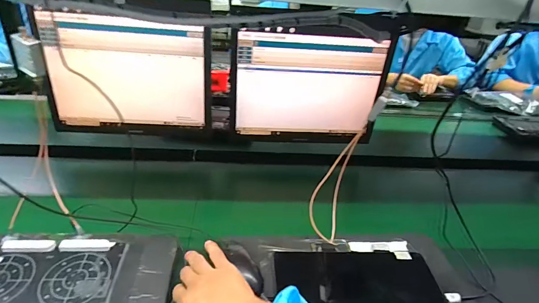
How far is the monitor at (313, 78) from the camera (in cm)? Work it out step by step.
Endpoints: (230, 74), (387, 74)
Physical span ≈ 36.9 cm
Apparent span = 387 − 230 = 157 px
Focal length ≈ 330 px
Distance = focal length × physical span ÷ apparent span = 330 × 36.9 ÷ 157 = 77.6 cm
